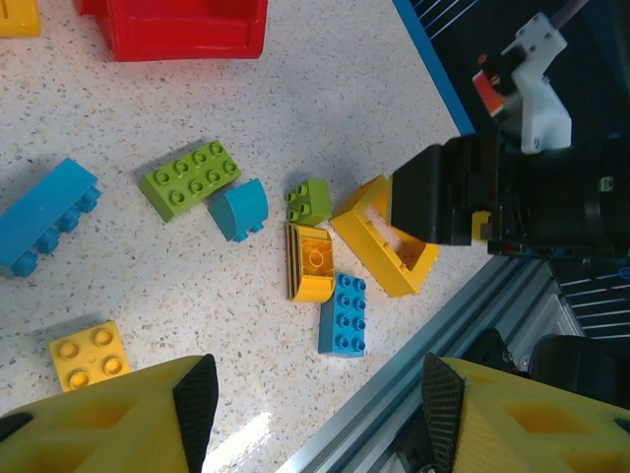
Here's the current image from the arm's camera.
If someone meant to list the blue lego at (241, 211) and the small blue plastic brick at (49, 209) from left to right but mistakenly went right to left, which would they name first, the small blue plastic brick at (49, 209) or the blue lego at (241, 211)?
the blue lego
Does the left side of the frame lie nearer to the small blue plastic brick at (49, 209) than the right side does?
yes
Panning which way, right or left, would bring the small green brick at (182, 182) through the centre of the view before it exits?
left
